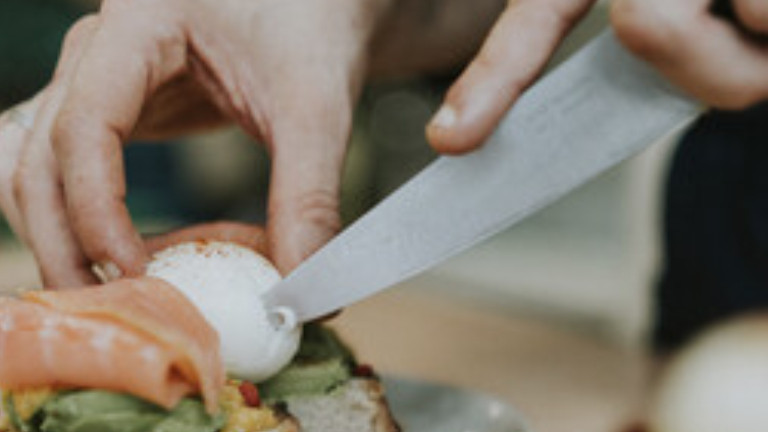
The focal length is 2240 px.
I'm wondering how far the kitchen knife located at (494, 179) is from pixel (267, 87). No need to be exact.
146 mm
What's the z-distance of the smoked salmon slice located at (99, 341) from the camera? No need to be exact.
690 mm
camera to the kitchen knife distance pls
No need to be exact.
738 mm
I need to know: is pixel (267, 87) nearer the camera than pixel (175, 366) is? Reply YES or NO.
NO
Tell me how far into the scene pixel (393, 261) sits, measured from the camera. No need to be exact.
764 mm
Please tell me the depth of pixel (475, 105) as seen from the camera. No need to be exact.
724 mm
